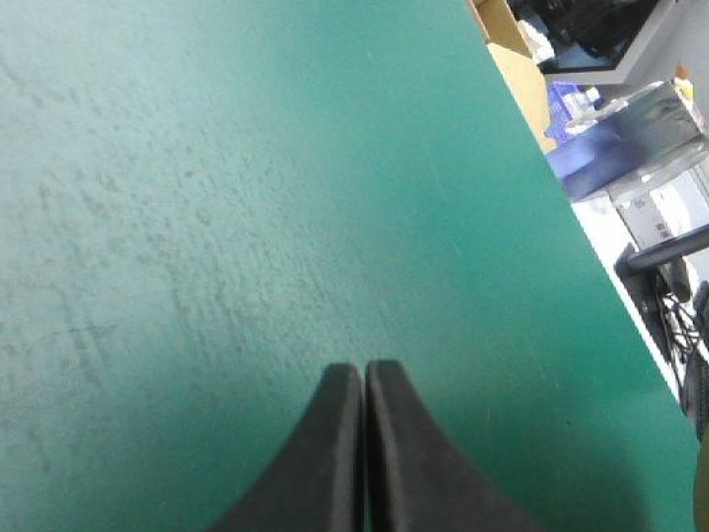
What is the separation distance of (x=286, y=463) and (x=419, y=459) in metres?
0.017

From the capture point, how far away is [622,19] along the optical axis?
309.3 cm

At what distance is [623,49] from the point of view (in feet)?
10.239

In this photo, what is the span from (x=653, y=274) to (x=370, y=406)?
128.1 centimetres

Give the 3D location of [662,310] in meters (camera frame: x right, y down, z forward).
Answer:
(0.553, 0.079, 1.210)

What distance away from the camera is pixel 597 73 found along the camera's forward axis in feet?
9.579

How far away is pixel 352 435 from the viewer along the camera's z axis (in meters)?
0.094

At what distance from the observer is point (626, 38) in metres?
3.133

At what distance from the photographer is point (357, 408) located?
0.101 m

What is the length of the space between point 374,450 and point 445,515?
26 mm

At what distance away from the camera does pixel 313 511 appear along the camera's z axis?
74mm

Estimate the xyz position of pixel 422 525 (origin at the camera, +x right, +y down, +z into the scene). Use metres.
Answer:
(0.007, 0.027, 0.070)

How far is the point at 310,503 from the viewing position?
0.249 feet

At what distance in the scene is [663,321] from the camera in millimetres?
1190

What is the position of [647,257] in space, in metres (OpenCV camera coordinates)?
(0.533, -0.015, 1.220)
